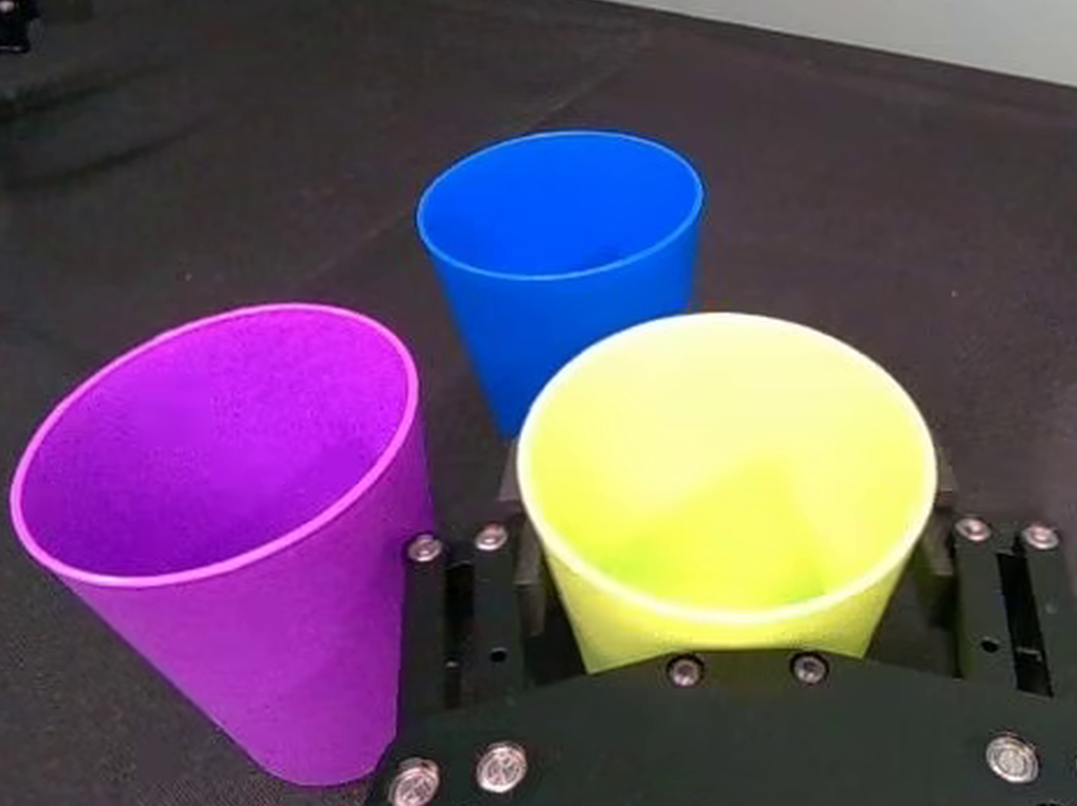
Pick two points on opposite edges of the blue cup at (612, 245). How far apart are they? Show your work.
Actual span: about 5.9 cm
Endpoints: (453, 310), (700, 211)
Span in pixels = sqrt((700 - 453)^2 + (310 - 211)^2) = 266 px
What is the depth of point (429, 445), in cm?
25.8
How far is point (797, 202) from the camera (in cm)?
35.3
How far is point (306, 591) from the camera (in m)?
0.14
